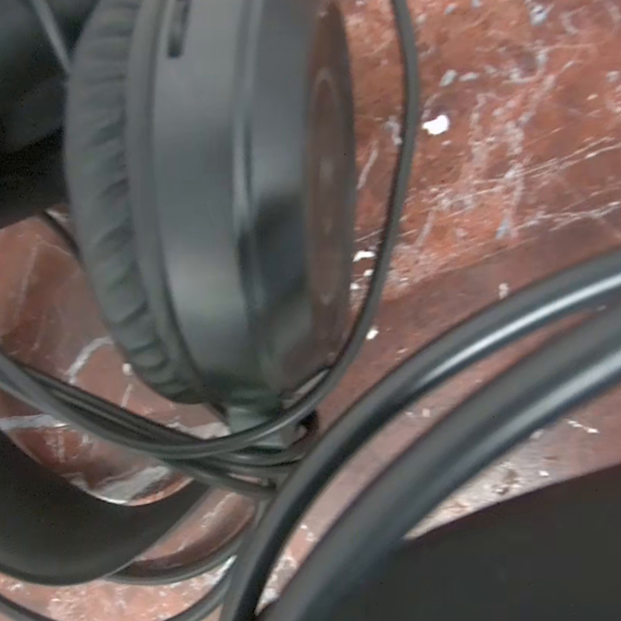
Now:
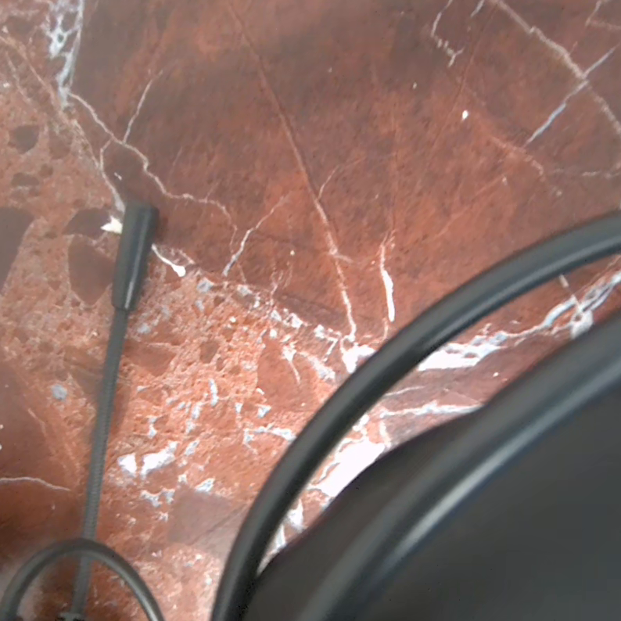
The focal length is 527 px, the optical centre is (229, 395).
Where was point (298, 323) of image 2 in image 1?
out of view
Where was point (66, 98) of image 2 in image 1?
out of view
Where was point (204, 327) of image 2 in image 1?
out of view
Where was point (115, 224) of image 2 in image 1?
out of view
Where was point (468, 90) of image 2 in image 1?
out of view
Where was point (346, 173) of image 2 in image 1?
out of view
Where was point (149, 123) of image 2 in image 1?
out of view
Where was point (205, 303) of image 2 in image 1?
out of view
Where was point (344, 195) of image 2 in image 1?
out of view
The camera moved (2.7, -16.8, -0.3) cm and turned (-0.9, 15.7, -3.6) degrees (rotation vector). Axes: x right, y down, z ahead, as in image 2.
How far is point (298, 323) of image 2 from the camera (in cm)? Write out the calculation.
Match in image 1: out of view, so can't triangulate
Depth by eye: about 15.9 cm
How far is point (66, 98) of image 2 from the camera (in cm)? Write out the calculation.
Match in image 1: out of view, so can't triangulate
Depth by eye: about 15.0 cm
